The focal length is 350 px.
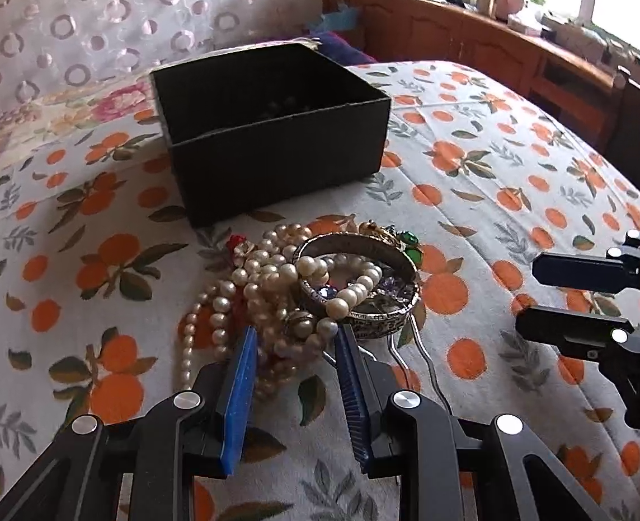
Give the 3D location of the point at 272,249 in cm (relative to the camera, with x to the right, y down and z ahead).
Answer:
(-2.2, -0.5, 16.2)

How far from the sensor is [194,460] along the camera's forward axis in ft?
0.20

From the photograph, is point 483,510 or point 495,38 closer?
point 483,510

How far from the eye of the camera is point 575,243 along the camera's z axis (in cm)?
19.8

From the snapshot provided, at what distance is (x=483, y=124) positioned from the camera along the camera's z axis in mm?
293

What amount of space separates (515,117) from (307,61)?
0.787 ft

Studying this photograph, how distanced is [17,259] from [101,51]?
196.2 cm

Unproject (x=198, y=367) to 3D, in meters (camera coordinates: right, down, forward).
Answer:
(-0.052, 0.047, 0.137)

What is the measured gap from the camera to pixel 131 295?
156 millimetres

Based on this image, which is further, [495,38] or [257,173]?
[495,38]

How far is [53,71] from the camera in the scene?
1275mm

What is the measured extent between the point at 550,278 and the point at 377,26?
6.293 feet

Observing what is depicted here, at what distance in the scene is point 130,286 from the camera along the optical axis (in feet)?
0.52

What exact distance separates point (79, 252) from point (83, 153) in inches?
4.95

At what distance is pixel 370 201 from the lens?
0.21 metres

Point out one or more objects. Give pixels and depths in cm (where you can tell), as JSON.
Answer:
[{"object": "black box", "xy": [270, 137], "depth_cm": 16.4}, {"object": "metal bangle", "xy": [382, 311]}]

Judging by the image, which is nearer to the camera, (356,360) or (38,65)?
(356,360)

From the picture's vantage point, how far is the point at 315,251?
0.16 m
